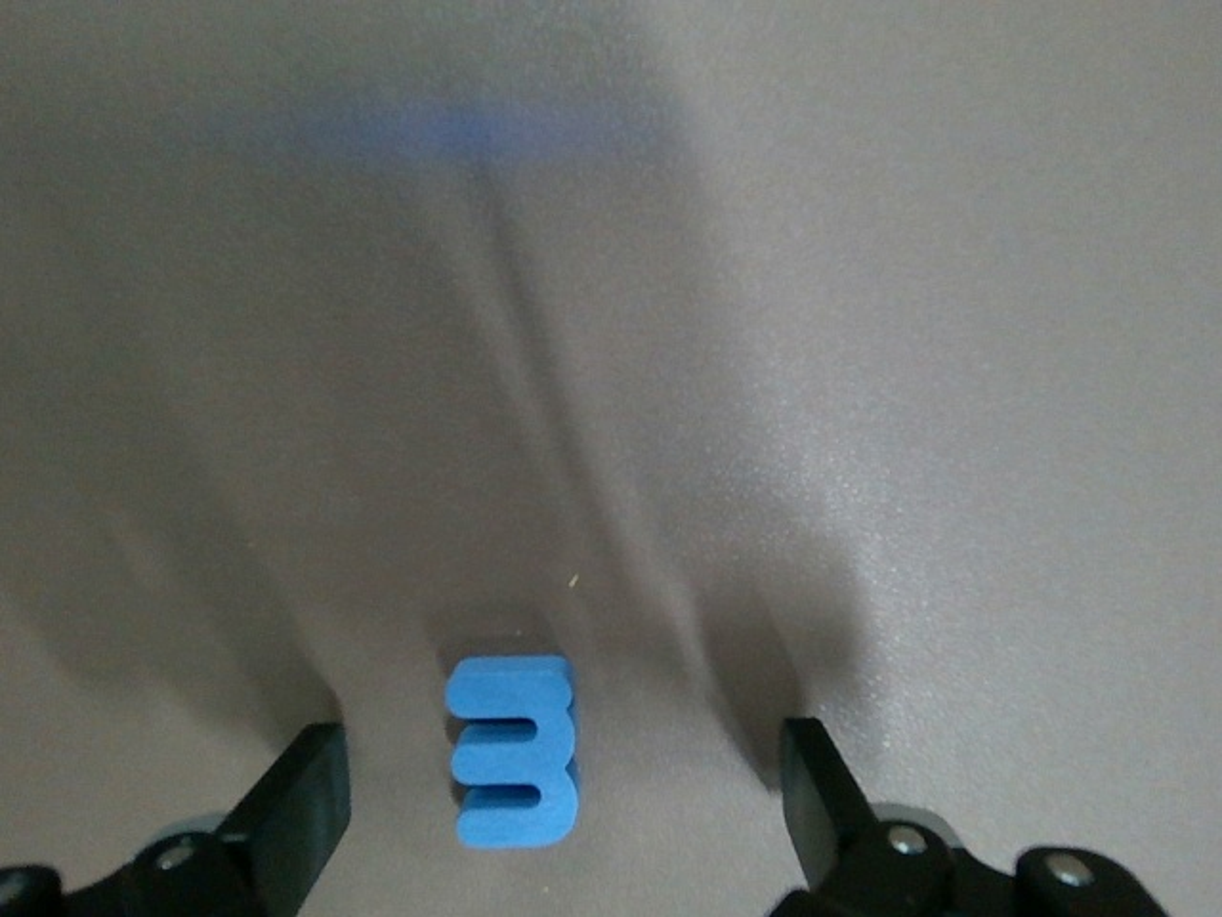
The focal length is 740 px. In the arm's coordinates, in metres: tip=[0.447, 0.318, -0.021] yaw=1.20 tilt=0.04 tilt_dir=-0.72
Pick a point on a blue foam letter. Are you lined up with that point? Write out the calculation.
Blue foam letter: at (512, 749)
Where the gripper would land: (566, 730)
Gap right in the image ≈ -0.009 m
Gap up in the image ≈ 0.008 m (measured parallel to the ground, though from here the point appears below the landing spot)
Image right, in the arm's axes = (cos(yaw), sin(yaw)) = (cos(1.20), sin(1.20)) = (0.362, 0.932)
Image up, in the arm's axes = (-sin(yaw), cos(yaw)) = (-0.932, 0.362)
Move = gap right × image right + gap up × image up = -0.009 × (0.362, 0.932) + 0.008 × (-0.932, 0.362) = (-0.011, -0.005) m
New position = tip + move = (0.447, 0.318) + (-0.011, -0.005) = (0.436, 0.313) m
Distance to move = √((-0.011)² + (-0.005)²) = 0.012 m
Lined up (within 0.02 m)? 0.012 < 0.02, so yes
